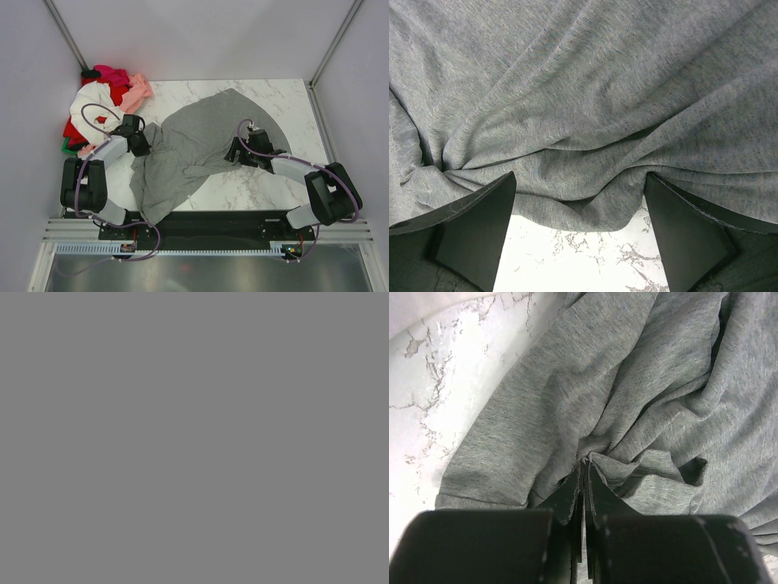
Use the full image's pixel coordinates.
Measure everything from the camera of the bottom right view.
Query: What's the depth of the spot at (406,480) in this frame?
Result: 156 millimeters.
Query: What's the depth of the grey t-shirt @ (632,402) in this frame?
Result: 151 millimeters.
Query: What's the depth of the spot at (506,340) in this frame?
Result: 135 millimeters.
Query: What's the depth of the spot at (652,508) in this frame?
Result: 185 millimeters.
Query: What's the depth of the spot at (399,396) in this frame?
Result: 133 millimeters.
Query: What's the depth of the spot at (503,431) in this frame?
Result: 158 millimeters.
